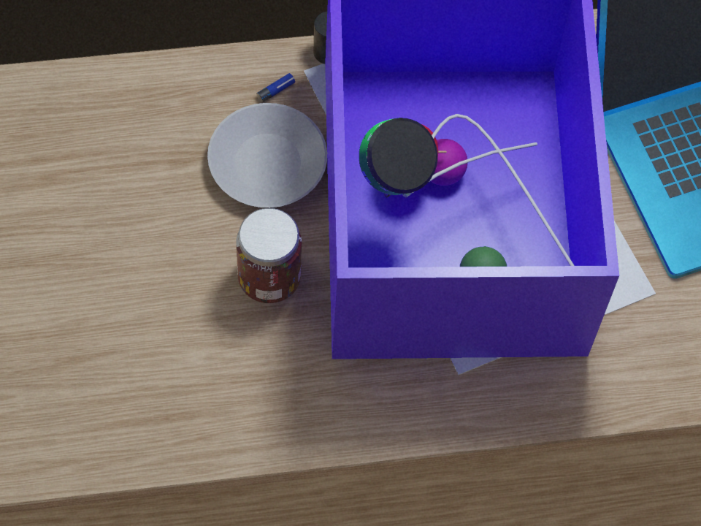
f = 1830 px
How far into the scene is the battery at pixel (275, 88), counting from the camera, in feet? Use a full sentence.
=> The distance from the camera to the battery at pixel (275, 88) comes out to 7.5 feet.
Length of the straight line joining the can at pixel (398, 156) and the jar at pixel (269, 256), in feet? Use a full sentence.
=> The distance of the can at pixel (398, 156) from the jar at pixel (269, 256) is about 0.6 feet.
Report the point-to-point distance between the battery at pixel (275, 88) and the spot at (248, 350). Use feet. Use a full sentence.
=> The distance separating the battery at pixel (275, 88) and the spot at (248, 350) is roughly 1.1 feet.
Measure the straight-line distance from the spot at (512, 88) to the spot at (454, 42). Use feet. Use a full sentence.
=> The actual distance between the spot at (512, 88) and the spot at (454, 42) is close to 0.4 feet.
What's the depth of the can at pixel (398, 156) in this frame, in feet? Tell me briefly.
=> The depth of the can at pixel (398, 156) is 6.7 feet.
